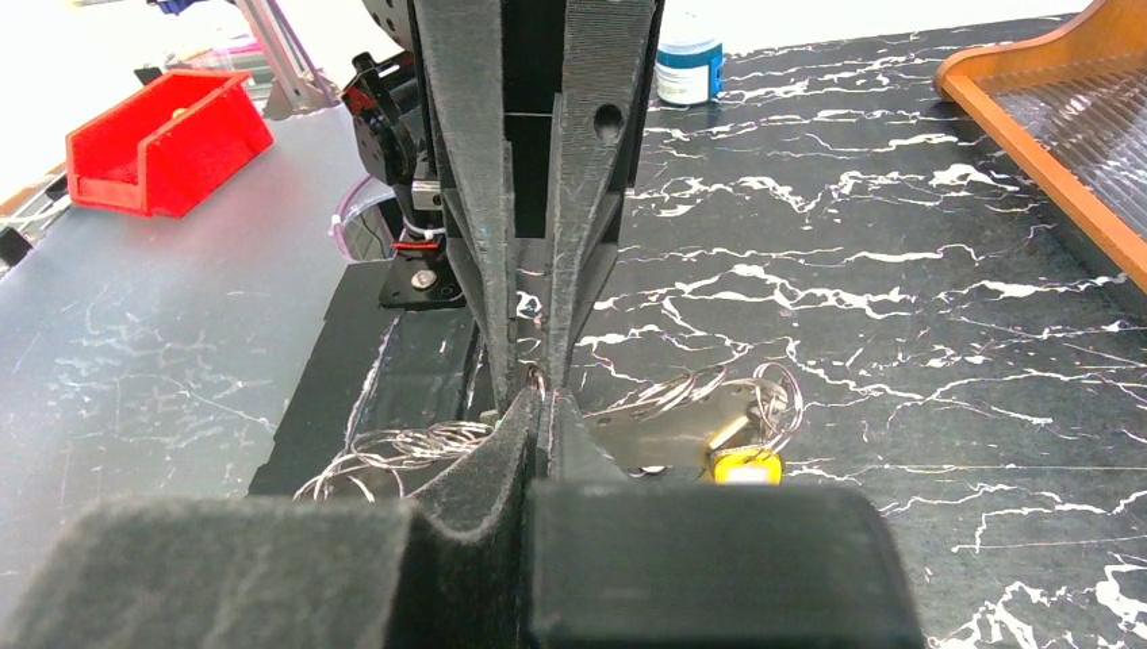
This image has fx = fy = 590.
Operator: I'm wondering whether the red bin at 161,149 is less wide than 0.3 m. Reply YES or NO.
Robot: YES.
